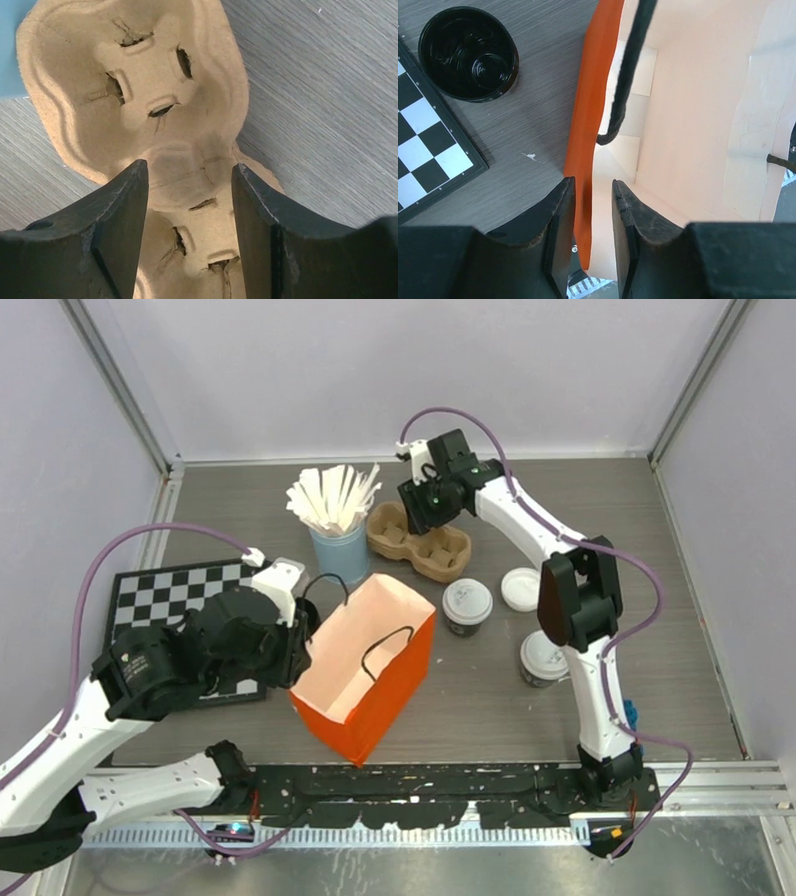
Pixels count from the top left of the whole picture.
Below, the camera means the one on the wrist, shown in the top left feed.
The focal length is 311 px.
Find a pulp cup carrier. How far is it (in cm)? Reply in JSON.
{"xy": [131, 77], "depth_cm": 18.4}
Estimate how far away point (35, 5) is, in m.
0.143
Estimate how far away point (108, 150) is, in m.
0.173
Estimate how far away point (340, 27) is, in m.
0.208
